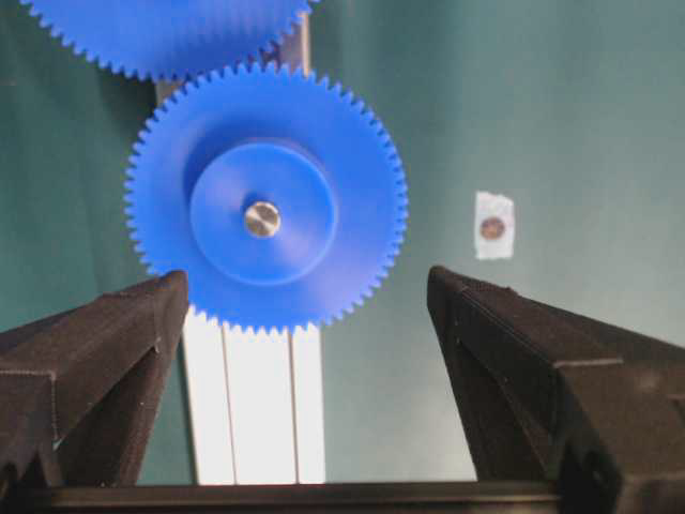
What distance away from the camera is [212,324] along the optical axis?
12.26 inches

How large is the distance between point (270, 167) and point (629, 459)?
0.542ft

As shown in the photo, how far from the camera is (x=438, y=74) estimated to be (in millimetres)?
298

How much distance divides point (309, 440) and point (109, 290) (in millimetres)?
123

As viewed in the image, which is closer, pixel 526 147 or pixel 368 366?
pixel 526 147

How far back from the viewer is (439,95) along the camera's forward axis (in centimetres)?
30.1

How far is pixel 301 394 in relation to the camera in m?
0.326

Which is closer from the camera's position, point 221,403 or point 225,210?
point 225,210

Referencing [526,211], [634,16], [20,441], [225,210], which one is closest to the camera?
[20,441]

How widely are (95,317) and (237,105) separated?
123 millimetres

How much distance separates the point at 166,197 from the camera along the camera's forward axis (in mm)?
242

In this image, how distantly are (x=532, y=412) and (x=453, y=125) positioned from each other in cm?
21.7

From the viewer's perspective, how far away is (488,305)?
0.129 m

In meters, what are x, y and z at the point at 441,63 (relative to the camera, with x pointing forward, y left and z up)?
(0.296, -0.048, 0.082)

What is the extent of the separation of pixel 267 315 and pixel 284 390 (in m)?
0.080

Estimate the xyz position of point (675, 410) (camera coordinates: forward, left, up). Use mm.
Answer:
(90, -46, -21)

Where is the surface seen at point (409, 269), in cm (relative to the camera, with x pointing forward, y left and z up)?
(32.9, -3.8, -0.8)

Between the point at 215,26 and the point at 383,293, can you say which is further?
the point at 383,293

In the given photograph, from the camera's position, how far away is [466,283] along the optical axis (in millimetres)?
145

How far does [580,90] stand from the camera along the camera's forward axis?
29.9 cm

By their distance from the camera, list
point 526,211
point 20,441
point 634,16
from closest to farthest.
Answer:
point 20,441, point 634,16, point 526,211

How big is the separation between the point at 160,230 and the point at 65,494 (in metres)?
0.161

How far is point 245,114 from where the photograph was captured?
0.757ft
